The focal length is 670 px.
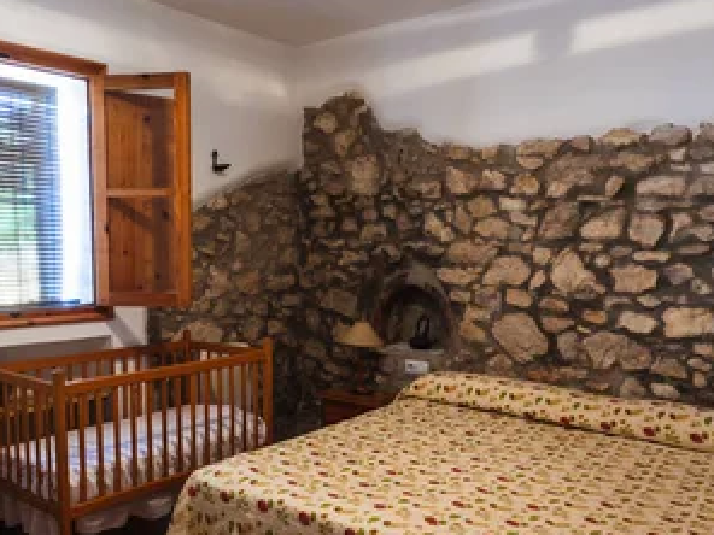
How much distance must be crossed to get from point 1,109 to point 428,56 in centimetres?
227

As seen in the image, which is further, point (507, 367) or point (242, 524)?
point (507, 367)

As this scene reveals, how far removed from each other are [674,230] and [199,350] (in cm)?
234

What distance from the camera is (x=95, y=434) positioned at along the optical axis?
9.23 feet

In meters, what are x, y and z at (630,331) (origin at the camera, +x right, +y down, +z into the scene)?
(1.25, 0.32, 3.35)

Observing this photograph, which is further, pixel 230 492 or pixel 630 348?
pixel 630 348

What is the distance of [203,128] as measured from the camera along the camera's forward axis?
12.6 ft

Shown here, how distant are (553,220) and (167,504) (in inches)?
91.1

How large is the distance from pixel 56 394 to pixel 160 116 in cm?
158

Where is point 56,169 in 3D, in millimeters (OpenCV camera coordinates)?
(-1507, -487, 3254)

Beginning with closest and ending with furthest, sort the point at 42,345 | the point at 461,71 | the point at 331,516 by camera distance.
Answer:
the point at 331,516, the point at 42,345, the point at 461,71

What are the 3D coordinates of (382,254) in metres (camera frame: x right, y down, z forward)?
(0.12, -0.06, 4.08)

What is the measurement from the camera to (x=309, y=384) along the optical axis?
436 cm

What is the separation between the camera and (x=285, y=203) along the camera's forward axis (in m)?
4.35

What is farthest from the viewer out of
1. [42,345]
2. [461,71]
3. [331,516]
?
[461,71]

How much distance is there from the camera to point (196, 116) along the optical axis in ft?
12.5

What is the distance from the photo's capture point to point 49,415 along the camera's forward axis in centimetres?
291

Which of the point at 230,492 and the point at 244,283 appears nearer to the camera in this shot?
the point at 230,492

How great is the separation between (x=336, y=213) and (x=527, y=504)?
2526 mm

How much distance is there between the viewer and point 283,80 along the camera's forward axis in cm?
442

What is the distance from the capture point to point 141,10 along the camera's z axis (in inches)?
138

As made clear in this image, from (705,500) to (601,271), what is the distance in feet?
4.65

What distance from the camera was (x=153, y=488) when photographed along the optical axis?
2.68 metres
